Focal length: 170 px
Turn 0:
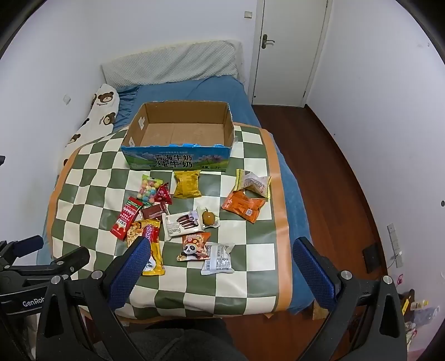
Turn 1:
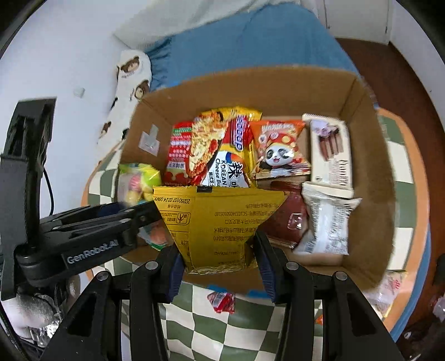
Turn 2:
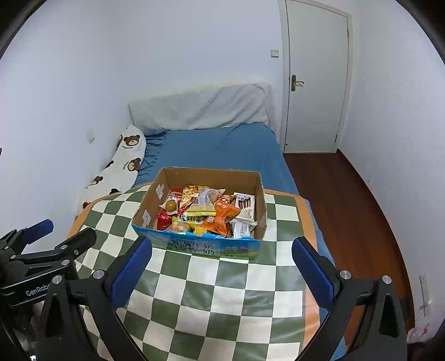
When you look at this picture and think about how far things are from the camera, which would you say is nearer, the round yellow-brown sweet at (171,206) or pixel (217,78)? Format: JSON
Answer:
{"estimate": "round yellow-brown sweet at (171,206)"}
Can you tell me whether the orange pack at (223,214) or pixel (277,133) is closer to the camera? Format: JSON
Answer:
{"estimate": "orange pack at (223,214)"}
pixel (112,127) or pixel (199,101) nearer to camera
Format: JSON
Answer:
{"estimate": "pixel (112,127)"}
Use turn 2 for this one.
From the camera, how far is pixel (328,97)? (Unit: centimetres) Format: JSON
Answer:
{"estimate_cm": 151.4}
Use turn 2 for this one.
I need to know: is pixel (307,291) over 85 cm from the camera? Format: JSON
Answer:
{"estimate": false}
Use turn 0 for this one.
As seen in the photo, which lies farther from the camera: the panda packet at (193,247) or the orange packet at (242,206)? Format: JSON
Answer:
{"estimate": "orange packet"}
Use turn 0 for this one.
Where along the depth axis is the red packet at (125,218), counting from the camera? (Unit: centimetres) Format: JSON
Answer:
{"estimate_cm": 46.7}
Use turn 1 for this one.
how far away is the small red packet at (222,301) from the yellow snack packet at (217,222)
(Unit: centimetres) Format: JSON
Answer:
{"estimate_cm": 21.2}
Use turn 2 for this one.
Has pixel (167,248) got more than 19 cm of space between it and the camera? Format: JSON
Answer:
{"estimate": true}
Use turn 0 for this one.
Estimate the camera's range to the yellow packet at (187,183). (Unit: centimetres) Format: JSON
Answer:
{"estimate_cm": 49.6}
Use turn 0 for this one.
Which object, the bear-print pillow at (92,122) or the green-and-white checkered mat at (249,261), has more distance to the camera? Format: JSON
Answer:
{"estimate": "bear-print pillow"}
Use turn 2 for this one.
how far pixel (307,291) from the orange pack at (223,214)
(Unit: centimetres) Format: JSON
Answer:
{"estimate_cm": 32.6}
